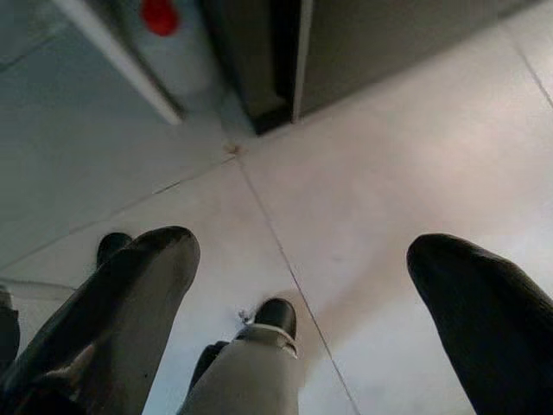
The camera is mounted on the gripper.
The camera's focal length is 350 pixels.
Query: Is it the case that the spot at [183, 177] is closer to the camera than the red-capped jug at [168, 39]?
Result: Nope.
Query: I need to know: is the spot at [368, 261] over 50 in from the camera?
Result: Nope.
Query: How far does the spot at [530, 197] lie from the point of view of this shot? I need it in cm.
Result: Its depth is about 61.7 cm.
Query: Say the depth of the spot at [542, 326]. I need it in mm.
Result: 61 mm from the camera.
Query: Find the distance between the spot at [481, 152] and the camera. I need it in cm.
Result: Somewhere near 62.5 cm.
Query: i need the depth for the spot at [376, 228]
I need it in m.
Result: Maybe 0.610 m.
